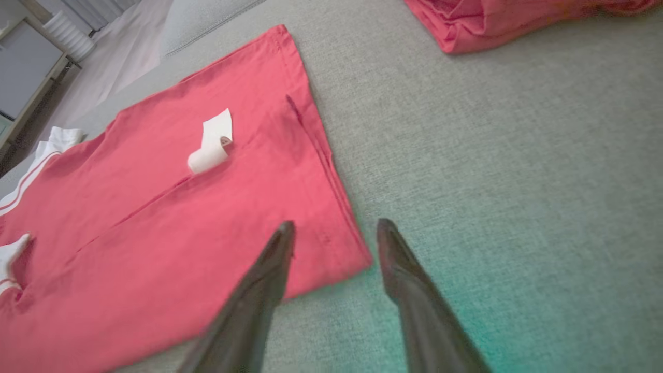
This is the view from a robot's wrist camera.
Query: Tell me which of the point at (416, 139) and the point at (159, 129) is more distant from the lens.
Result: point at (159, 129)
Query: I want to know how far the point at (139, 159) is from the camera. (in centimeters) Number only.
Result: 21
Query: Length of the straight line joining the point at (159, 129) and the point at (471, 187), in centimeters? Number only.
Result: 24
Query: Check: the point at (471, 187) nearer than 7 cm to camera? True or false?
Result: false
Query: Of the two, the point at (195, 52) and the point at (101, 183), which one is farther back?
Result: point at (195, 52)
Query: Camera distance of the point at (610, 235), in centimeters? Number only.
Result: 10
